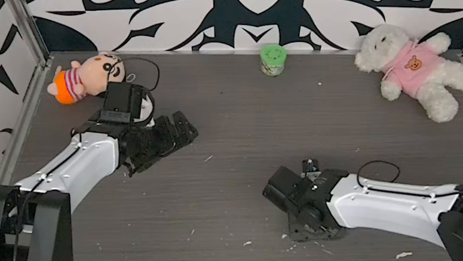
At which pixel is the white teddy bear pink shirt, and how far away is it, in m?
(416, 69), 1.087 m
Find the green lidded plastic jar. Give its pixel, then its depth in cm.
(273, 55), 115.5 cm
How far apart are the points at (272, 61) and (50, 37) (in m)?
0.598
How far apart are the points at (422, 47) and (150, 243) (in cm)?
78.8
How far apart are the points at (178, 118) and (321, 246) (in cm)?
37.9
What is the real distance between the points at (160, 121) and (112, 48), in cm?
50.0
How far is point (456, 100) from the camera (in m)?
1.020
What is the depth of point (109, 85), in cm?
74.8
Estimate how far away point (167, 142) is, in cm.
83.2
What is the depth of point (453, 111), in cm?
101.0
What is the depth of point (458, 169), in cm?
101.8
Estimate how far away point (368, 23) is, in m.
1.194
